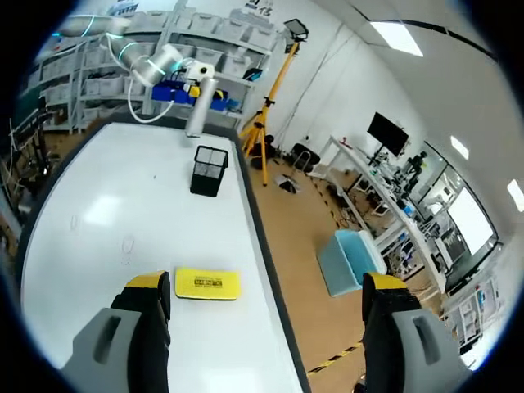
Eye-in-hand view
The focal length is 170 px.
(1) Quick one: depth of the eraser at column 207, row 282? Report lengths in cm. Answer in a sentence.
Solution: The z-distance from the camera to the eraser at column 207, row 282 is 24.4 centimeters.
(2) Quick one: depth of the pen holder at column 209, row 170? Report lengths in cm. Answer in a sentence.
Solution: The z-distance from the camera to the pen holder at column 209, row 170 is 36.8 centimeters.
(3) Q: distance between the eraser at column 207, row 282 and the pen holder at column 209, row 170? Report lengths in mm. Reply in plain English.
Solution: Straight-line distance, the eraser at column 207, row 282 to the pen holder at column 209, row 170: 237 millimeters.
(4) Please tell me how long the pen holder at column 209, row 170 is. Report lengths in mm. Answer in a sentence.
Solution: Based on the photo, the length of the pen holder at column 209, row 170 is estimated at 118 millimeters.
